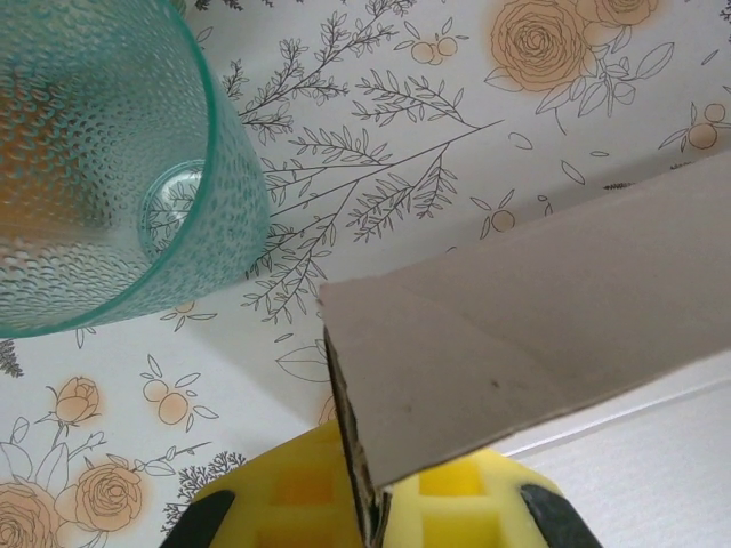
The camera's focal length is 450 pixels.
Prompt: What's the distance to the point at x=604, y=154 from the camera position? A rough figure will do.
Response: Roughly 18 centimeters.

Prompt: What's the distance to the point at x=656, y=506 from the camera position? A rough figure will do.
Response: Roughly 17 centimeters.

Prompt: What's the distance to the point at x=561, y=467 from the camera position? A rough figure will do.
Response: Roughly 17 centimeters.

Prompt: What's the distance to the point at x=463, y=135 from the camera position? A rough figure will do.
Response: Roughly 18 centimeters.

